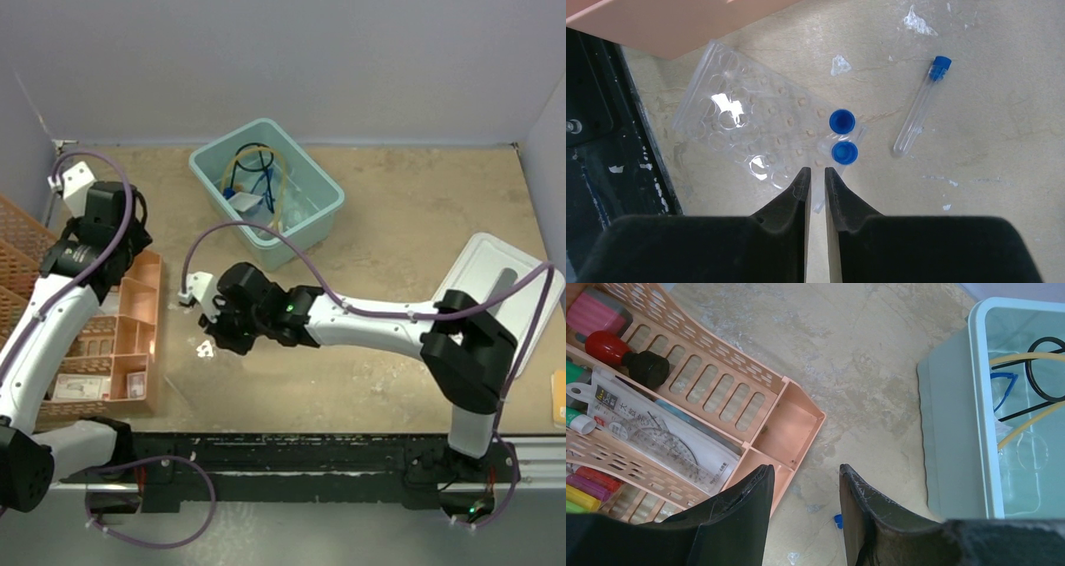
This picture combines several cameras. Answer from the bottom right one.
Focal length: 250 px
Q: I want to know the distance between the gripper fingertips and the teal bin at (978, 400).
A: approximately 218 mm
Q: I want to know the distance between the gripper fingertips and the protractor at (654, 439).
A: approximately 233 mm
